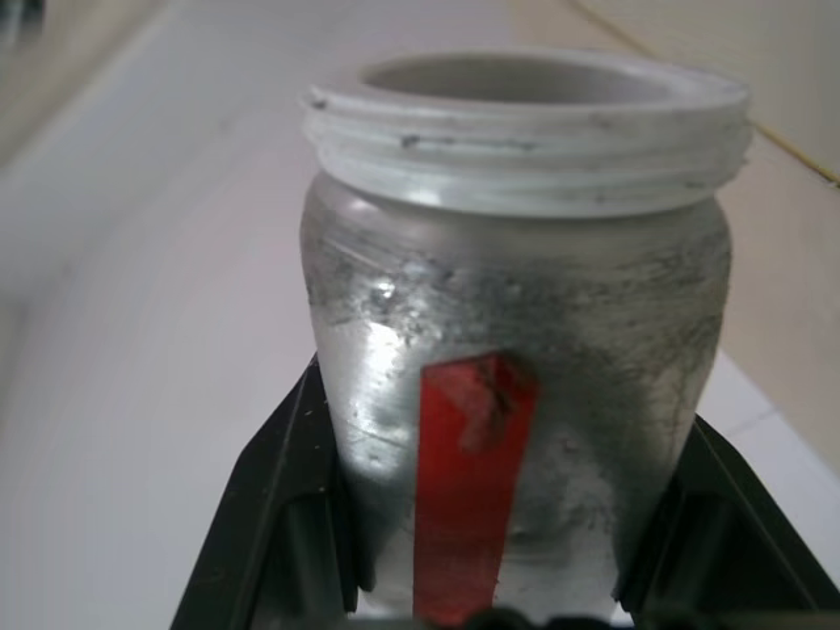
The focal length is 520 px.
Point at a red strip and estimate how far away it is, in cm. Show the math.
Position in the image: (477, 400)
Edges: (418, 486), (514, 491)
Size in pixels = √((514 - 418)² + (491 - 486)²) = 96 px
Real size ≈ 1.0 cm
Depth = focal length · real size / size in pixels = 520 · 1.0 / 96 = 5.4 cm
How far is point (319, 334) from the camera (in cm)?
6.0
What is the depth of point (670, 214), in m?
0.06
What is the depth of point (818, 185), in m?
0.22
